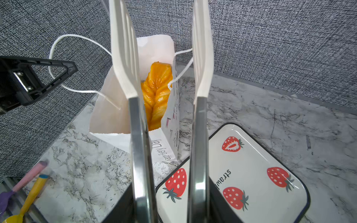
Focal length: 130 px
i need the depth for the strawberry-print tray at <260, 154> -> 0.379m.
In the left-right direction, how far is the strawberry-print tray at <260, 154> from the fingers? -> 0.272m to the right.
